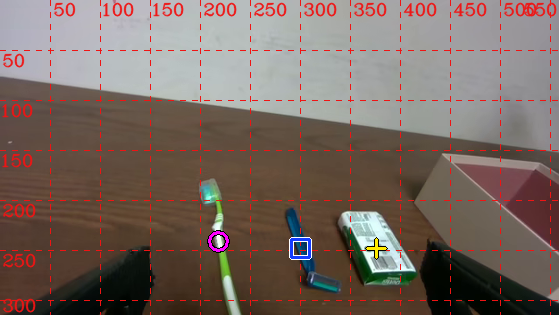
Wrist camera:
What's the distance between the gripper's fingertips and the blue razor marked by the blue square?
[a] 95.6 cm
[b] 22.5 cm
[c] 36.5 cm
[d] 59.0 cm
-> b
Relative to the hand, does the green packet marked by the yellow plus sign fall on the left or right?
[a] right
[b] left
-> a
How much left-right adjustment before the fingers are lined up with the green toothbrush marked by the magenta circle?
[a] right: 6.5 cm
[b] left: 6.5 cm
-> b
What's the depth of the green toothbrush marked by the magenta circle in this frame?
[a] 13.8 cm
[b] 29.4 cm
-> b
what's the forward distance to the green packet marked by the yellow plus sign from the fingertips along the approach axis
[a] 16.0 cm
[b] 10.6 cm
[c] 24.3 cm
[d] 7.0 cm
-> a
